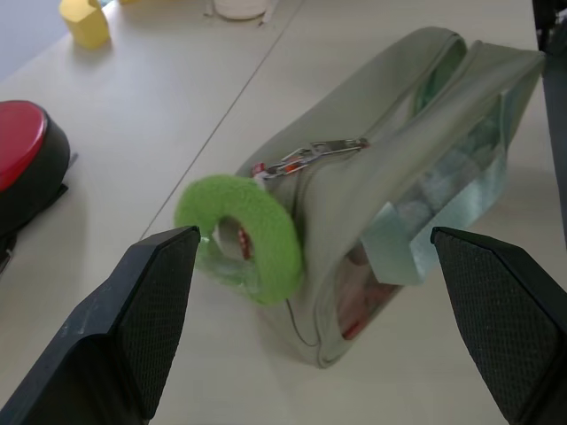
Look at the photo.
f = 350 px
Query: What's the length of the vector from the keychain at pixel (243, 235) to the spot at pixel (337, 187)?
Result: Roughly 5.1 centimetres in a straight line.
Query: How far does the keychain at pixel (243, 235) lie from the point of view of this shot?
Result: About 16.9 centimetres.
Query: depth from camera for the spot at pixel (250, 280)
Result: Looks like 17.4 centimetres.
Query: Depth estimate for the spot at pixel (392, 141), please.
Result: The spot at pixel (392, 141) sits about 19.0 centimetres away.
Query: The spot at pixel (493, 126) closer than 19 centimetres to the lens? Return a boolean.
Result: false
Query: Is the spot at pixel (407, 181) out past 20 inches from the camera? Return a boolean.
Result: false
